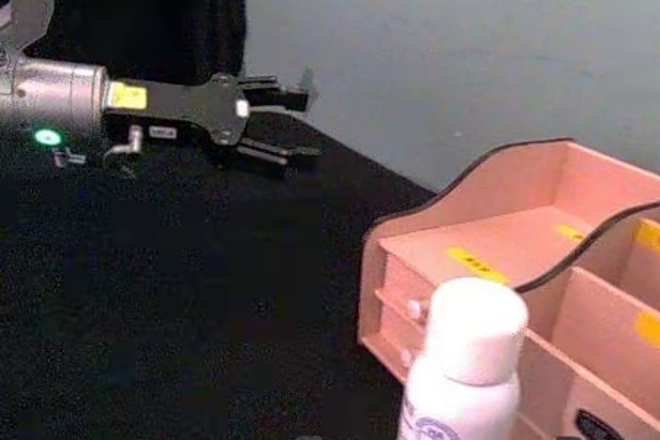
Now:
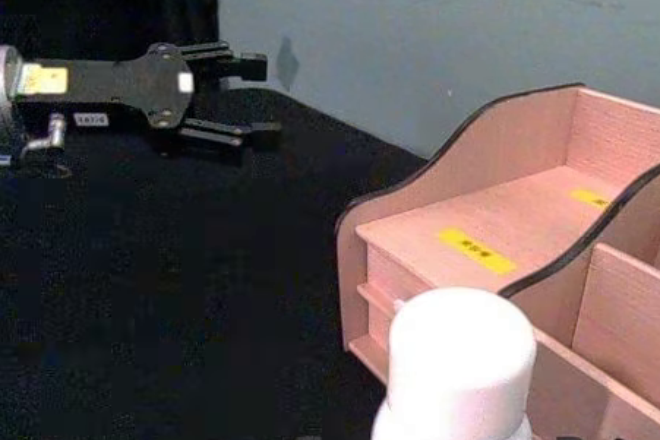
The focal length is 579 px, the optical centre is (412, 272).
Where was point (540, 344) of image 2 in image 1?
[526, 337]
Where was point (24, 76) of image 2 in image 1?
[111, 92]
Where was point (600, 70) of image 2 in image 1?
[586, 128]
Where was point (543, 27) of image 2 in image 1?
[541, 87]
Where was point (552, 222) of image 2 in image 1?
[539, 250]
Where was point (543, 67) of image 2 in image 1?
[538, 121]
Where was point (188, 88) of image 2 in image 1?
[244, 113]
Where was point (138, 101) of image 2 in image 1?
[204, 121]
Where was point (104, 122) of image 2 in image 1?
[173, 135]
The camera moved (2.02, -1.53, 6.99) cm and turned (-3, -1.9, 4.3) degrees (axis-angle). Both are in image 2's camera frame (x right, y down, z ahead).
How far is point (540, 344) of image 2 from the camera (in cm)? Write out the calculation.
Match in image 1: (526, 337)
Lens distortion: small
Corrected for the turn = (526, 337) rotated by (3, 1.9, -4.3) degrees = (549, 297)
Disparity in y = 297 - 344 = -47 px
Pixels from centre = 297 - 272 = 25 px
Depth = (focal length * move down - pixels from centre * move ahead) / disparity = (579 * (-1.53) - 25 * 6.99) / (-47) = (-885.87 - 174.75) / (-47) = -1060.62 / (-47) = 22.6 cm
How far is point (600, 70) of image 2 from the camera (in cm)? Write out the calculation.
Match in image 1: (586, 128)
Lens distortion: small
Corrected for the turn = (586, 128) rotated by (3, 1.9, -4.3) degrees = (597, 80)
Disparity in y = 80 - 70 = 10 px
Pixels from centre = 80 - 272 = -192 px
Depth = (focal length * move down - pixels from centre * move ahead) / disparity = (579 * (-1.53) - (-192) * 6.99) / 10 = (-885.87 - (-1342.08)) / 10 = 456.21 / 10 = 45.6 cm
